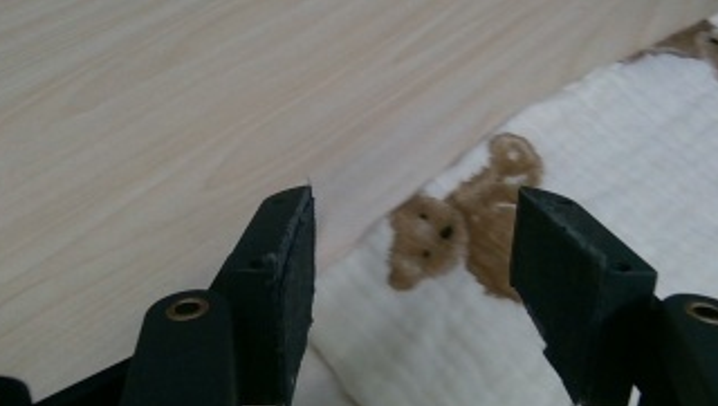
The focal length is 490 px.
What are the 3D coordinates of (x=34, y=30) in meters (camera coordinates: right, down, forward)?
(-0.148, -0.079, 0.224)

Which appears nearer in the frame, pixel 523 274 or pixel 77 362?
pixel 523 274

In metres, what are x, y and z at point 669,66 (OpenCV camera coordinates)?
(0.144, -0.063, 0.219)

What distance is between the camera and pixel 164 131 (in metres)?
0.194

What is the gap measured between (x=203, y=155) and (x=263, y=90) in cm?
4.0

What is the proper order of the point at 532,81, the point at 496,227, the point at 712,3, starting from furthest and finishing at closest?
the point at 712,3, the point at 532,81, the point at 496,227

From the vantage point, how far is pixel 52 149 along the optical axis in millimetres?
188

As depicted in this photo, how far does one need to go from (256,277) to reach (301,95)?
0.473ft

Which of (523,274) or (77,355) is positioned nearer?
(523,274)

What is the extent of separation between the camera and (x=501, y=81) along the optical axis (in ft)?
0.693

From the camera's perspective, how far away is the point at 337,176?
0.183 metres

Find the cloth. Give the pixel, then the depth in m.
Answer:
[683,151], 0.192 m

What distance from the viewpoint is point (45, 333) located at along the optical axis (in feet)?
0.497

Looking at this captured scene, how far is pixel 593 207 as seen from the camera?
0.178 m

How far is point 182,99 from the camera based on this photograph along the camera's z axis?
0.666 feet

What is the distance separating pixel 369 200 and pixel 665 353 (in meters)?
0.121

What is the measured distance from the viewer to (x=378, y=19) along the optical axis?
0.764 ft

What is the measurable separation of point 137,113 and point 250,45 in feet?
0.189
